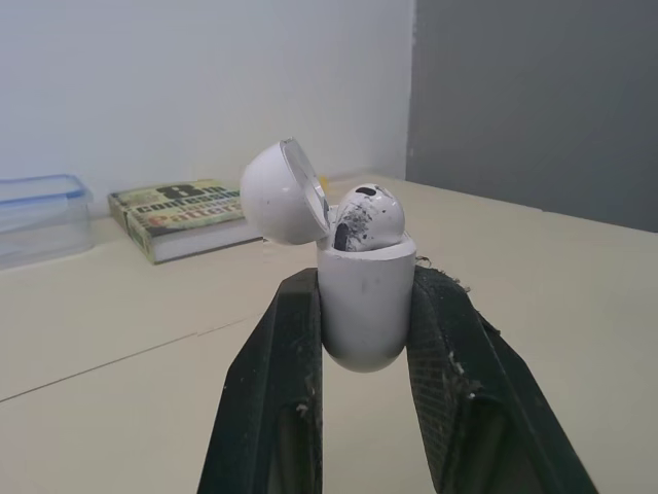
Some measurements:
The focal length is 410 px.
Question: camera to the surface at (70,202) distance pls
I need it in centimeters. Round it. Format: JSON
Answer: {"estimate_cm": 44}

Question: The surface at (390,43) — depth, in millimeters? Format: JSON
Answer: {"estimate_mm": 825}

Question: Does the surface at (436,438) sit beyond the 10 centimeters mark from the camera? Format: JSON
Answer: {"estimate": false}

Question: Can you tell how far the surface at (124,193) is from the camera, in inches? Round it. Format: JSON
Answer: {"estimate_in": 23}

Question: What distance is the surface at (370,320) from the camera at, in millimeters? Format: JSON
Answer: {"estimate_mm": 78}

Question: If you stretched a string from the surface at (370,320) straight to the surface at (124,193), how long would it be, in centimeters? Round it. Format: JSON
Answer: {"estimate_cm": 60}

